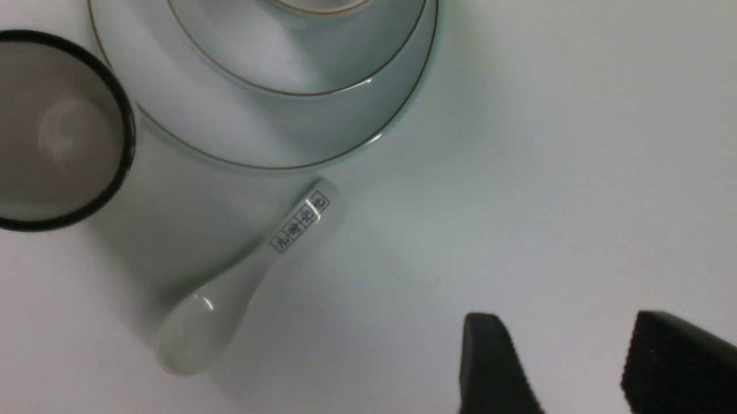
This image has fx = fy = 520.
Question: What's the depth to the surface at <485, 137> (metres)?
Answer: 0.329 m

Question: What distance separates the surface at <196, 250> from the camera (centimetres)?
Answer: 29.5 cm

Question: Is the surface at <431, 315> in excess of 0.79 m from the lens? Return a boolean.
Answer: false

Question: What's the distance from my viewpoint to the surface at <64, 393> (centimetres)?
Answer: 28.6 cm

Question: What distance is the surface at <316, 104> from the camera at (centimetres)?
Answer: 29.4 cm

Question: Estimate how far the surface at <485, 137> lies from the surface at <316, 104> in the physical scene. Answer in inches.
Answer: 4.3 in

